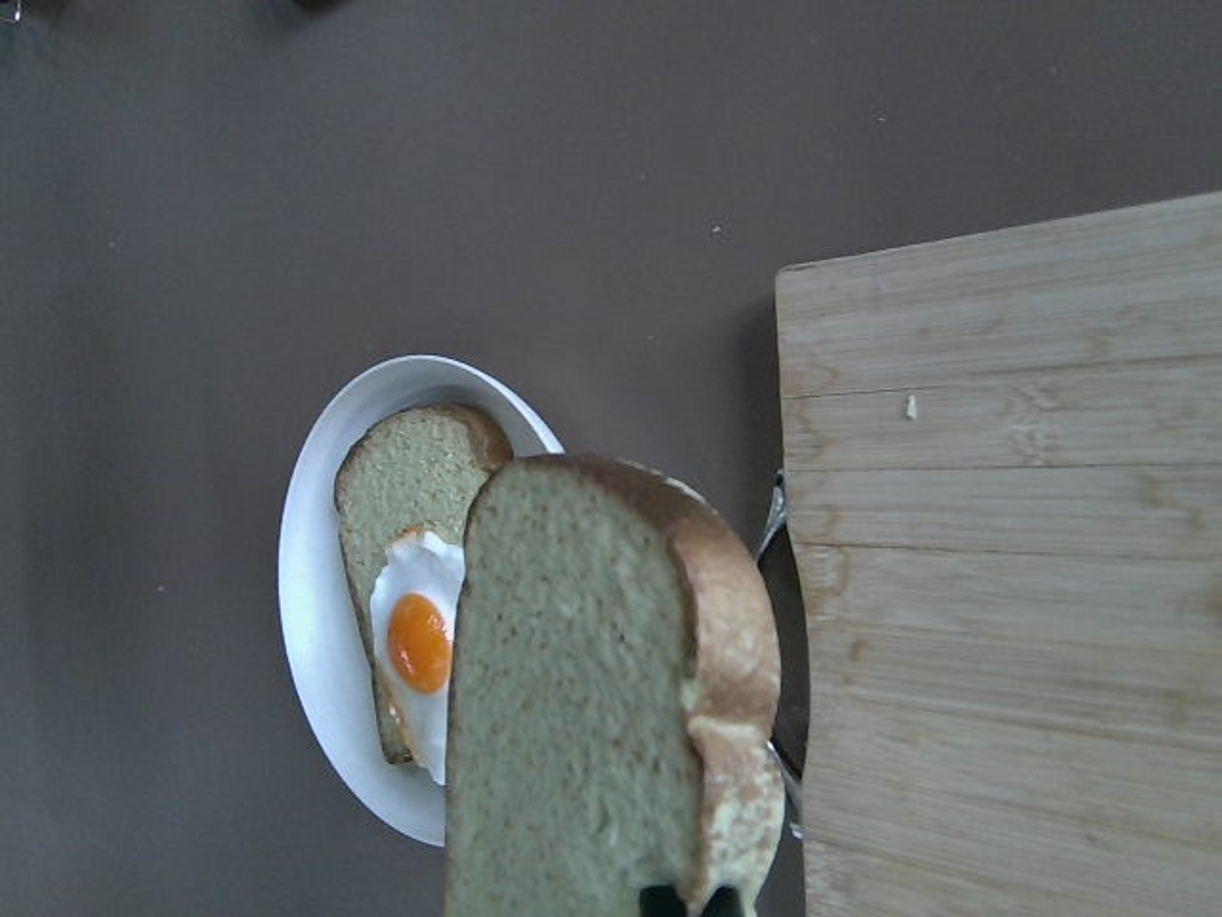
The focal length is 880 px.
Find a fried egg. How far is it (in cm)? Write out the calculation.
Location: (413, 602)
Endpoints: (402, 740), (422, 529)
Apparent span = √((422 - 402)² + (740 - 529)²) = 212 px
Real span ≈ 9.0 cm
Distance from the camera = focal length × real span / apparent span = 880 × 9.0 / 212 = 37.4 cm
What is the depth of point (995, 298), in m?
0.238
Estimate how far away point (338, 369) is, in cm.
44.4
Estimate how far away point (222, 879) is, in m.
0.522
